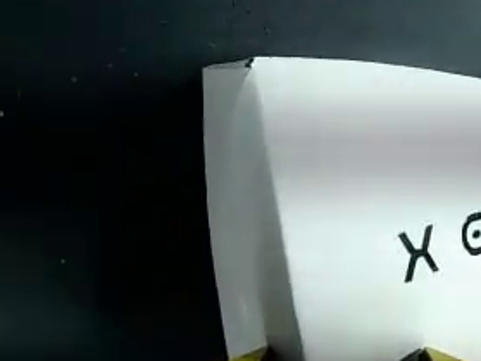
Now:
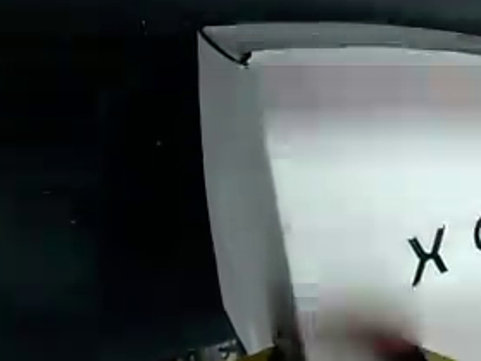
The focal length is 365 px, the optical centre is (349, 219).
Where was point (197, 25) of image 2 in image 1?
[198, 65]
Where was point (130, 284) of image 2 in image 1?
[126, 343]
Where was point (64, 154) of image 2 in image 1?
[68, 181]
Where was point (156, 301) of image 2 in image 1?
out of view
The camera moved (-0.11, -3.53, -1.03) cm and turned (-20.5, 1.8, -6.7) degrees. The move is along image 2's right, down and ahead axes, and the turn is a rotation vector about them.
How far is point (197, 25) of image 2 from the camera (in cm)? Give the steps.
Same point in image 1: (198, 65)
Lens distortion: too large to triangulate
Estimated depth ≈ 9.3 cm
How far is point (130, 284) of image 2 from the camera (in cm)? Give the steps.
Same point in image 1: (126, 343)
Lens distortion: too large to triangulate
Estimated depth ≈ 14.3 cm
